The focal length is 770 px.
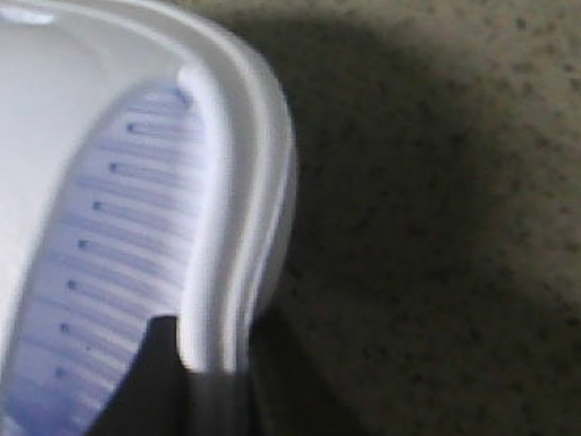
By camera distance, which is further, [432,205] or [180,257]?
[432,205]

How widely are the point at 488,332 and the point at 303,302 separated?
0.048 meters

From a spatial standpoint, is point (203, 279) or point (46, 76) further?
point (46, 76)

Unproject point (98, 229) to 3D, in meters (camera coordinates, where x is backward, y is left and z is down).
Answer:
(-0.132, 0.033, 0.002)

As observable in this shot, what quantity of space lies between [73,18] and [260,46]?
0.078m

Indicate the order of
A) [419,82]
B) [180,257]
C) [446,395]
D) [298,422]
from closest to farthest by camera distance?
[298,422] → [180,257] → [446,395] → [419,82]

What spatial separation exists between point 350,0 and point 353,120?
34 millimetres

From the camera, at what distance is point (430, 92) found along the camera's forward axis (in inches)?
6.81

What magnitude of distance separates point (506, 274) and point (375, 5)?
0.252ft

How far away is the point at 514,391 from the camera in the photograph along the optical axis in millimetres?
146

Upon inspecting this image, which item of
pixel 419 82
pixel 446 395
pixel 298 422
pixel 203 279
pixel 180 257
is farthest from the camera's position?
pixel 419 82

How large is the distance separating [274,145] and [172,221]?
25mm

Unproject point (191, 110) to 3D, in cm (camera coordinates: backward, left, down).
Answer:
(-13.2, 1.7, -1.9)

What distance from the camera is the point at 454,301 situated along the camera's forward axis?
0.158 m

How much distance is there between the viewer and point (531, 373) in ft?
0.473

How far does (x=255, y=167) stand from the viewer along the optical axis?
116mm

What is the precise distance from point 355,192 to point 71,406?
0.269 ft

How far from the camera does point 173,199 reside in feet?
0.434

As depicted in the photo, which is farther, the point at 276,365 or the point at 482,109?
the point at 482,109

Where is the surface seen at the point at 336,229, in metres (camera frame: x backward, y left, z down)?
(-0.183, -0.011, 0.002)

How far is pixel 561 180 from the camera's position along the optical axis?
0.487 feet

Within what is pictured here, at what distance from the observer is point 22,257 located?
12.7cm

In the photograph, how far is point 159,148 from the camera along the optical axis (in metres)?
0.133
